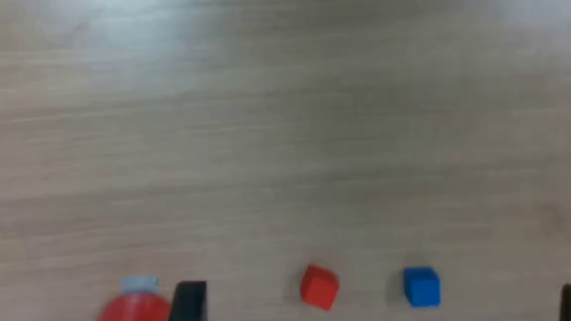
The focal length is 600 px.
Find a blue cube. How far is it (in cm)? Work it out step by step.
Location: (423, 284)
Endpoints: (404, 287), (439, 287)
Size in the image = 439 - 404 = 35 px
True size ≈ 3.0 cm
Depth = focal length · true size / size in the image = 600 · 3.0 / 35 = 51.4 cm
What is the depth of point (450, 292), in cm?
55.8
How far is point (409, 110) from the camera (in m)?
0.53
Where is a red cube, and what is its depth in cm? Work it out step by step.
Location: (319, 285)
Endpoints: (313, 306), (325, 270)
Size in the image = √((325 - 313)² + (306 - 270)²) = 38 px
True size ≈ 3.2 cm
Depth = focal length · true size / size in the image = 600 · 3.2 / 38 = 50.5 cm
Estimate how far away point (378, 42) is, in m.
0.52
